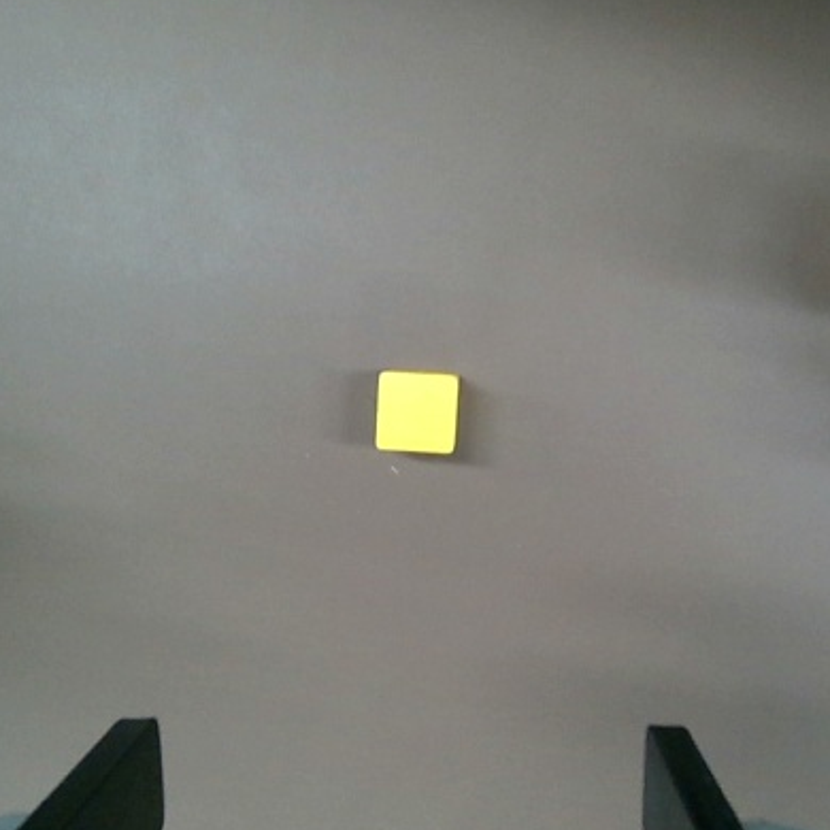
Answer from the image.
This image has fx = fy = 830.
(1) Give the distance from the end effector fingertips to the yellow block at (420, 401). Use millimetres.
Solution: 353
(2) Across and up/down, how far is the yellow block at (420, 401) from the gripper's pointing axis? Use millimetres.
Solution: left 13; up 47
